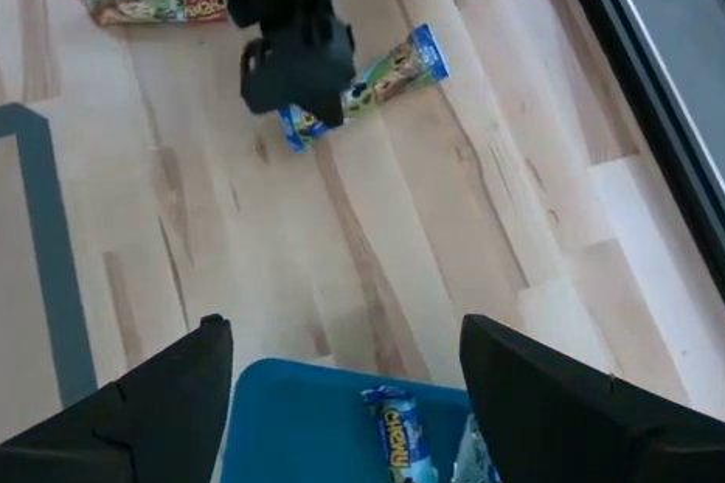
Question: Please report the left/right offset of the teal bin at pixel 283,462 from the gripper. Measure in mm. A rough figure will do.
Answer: left: 28 mm

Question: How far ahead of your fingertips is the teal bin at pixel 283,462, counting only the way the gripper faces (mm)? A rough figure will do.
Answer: 159 mm

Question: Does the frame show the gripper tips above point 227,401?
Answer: yes

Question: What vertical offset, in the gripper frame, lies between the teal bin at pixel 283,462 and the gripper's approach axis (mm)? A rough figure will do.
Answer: down: 179 mm

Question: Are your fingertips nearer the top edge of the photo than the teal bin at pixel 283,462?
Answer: yes

